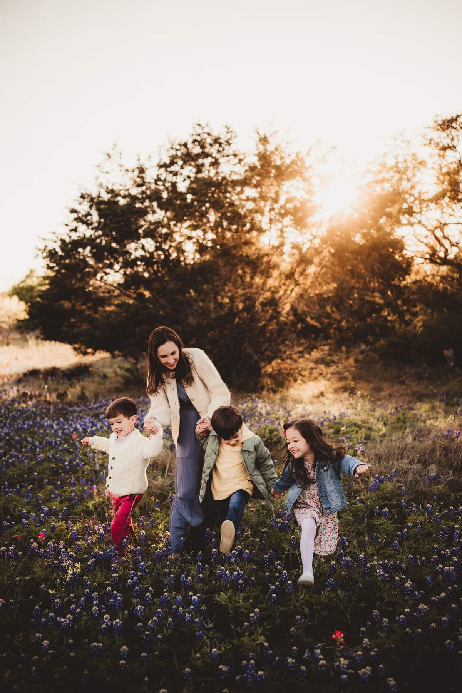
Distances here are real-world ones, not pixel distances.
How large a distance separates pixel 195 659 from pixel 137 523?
2.01 m

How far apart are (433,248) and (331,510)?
958 centimetres

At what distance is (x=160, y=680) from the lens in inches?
115

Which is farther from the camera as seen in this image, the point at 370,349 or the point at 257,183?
the point at 370,349

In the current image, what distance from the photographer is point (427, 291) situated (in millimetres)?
11656

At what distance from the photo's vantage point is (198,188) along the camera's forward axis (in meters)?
10.9

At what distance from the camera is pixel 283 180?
11.1m

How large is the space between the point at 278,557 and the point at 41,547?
2.33 m

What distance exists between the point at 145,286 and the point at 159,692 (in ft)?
31.7

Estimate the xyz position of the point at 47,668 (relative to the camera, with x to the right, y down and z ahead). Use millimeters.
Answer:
(-1181, 2075, 2924)

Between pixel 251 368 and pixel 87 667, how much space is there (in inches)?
346

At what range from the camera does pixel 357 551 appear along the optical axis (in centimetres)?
412

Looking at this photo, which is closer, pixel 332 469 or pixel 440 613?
pixel 440 613

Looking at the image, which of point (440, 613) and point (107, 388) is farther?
point (107, 388)

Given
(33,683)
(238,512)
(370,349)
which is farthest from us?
(370,349)

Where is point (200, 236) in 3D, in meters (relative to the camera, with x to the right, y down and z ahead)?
(-0.76, -2.71, 11.20)

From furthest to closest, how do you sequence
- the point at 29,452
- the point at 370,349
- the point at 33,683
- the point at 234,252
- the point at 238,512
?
the point at 370,349 > the point at 234,252 > the point at 29,452 > the point at 238,512 > the point at 33,683

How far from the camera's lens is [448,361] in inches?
478

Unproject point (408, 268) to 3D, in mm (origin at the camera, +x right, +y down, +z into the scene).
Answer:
(4521, -1988, 11586)

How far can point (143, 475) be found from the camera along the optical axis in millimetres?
4266

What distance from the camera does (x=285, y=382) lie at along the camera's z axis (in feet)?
38.0

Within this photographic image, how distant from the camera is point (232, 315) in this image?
1085 centimetres

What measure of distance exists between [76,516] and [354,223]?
9.32 metres
